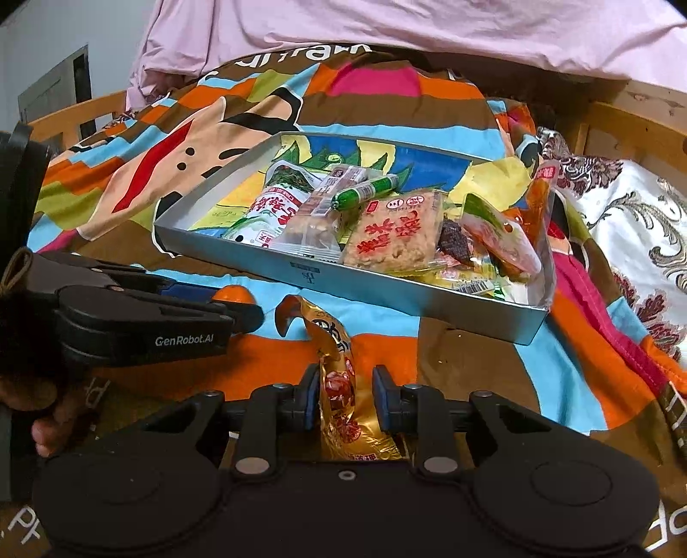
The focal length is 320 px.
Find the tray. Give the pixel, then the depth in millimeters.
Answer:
[387, 291], 209 millimeters

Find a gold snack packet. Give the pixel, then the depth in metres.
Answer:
[339, 386], 0.126 metres

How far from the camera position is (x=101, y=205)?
0.33 metres

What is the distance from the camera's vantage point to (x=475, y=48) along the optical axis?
413 millimetres

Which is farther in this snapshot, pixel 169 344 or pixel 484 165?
pixel 484 165

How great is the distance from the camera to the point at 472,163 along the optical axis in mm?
352

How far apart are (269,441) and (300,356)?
126 mm

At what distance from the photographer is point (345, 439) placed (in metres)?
0.11

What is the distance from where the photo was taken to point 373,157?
0.39 m

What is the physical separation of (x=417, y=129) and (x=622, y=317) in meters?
0.38

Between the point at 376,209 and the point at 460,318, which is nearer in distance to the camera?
the point at 460,318

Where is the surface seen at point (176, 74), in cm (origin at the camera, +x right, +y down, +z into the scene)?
(-46.4, -60.1, 62.3)

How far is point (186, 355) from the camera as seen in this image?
13.0 centimetres

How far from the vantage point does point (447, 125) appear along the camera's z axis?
40.8 cm

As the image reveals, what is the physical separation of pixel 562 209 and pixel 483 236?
0.13 metres

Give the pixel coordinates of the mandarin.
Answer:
[231, 294]

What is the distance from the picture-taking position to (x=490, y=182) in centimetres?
33.9

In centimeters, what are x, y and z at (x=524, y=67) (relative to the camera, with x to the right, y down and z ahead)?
(40.9, -53.0, 51.6)

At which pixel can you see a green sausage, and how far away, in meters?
(365, 191), 0.279 meters

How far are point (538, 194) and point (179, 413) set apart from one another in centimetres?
27.6
